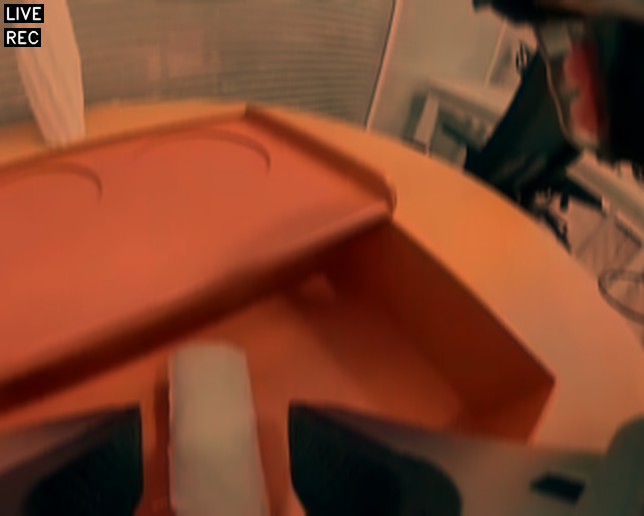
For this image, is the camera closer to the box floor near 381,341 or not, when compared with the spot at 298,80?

yes

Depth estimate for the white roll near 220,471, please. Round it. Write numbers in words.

eight centimetres

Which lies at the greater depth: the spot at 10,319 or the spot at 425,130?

the spot at 425,130

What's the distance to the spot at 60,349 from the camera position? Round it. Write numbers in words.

seven centimetres

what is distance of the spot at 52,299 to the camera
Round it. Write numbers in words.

seven centimetres

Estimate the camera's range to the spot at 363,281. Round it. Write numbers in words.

twenty centimetres

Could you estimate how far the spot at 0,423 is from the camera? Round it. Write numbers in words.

seven centimetres

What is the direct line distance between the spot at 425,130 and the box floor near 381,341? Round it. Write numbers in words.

one hundred twenty-eight centimetres

